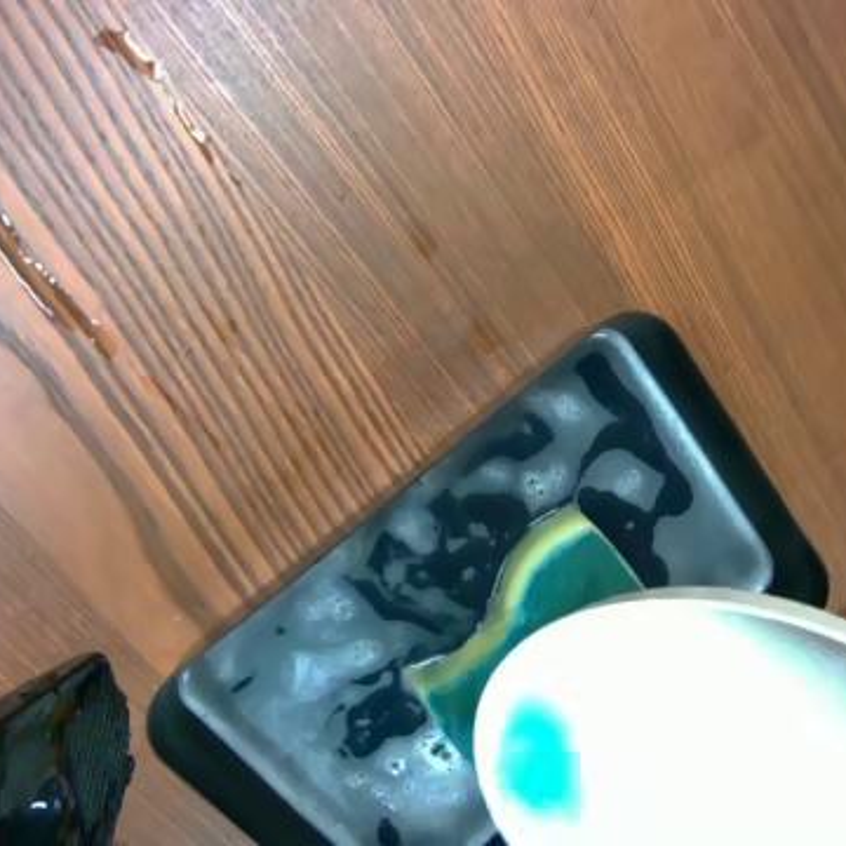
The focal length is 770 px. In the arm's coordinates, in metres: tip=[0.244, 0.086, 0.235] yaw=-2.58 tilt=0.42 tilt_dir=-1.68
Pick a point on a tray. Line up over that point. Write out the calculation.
Tray: pixel (294, 729)
Going straight down, the gripper lands at: (350, 429)
Offset right in the image ≈ -0.027 m
Offset up in the image ≈ -0.137 m
Image right, in the arm's axes = (cos(yaw), sin(yaw)) = (cos(-2.58), sin(-2.58)) = (-0.846, -0.533)
Image up, in the arm's axes = (-sin(yaw), cos(yaw)) = (0.533, -0.846)
Move = offset right × image right + offset up × image up = -0.027 × (-0.846, -0.533) + (-0.137) × (0.533, -0.846) = (-0.050, 0.130) m
Target = tip + move = (0.244, 0.086) + (-0.050, 0.130) = (0.194, 0.216) m
Length of the move = √((-0.050)² + 0.130²) = 0.139 m
Lined up before moving (within 0.02 m)? 0.139 ≥ 0.02, so no
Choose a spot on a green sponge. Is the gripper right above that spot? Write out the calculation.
Green sponge: pixel (565, 572)
Going straight down, the gripper lands at: (350, 429)
Offset right in the image ≈ 0.098 m
Offset up in the image ≈ -0.068 m
Image right, in the arm's axes = (cos(yaw), sin(yaw)) = (cos(-2.58), sin(-2.58)) = (-0.846, -0.533)
Image up, in the arm's axes = (-sin(yaw), cos(yaw)) = (0.533, -0.846)
Move = offset right × image right + offset up × image up = 0.098 × (-0.846, -0.533) + (-0.068) × (0.533, -0.846) = (-0.119, 0.005) m
Target = tip + move = (0.244, 0.086) + (-0.119, 0.005) = (0.125, 0.091) m
Length of the move = √((-0.119)² + 0.005²) = 0.119 m
Lined up (within 0.02 m)? 0.119 ≥ 0.02, so no
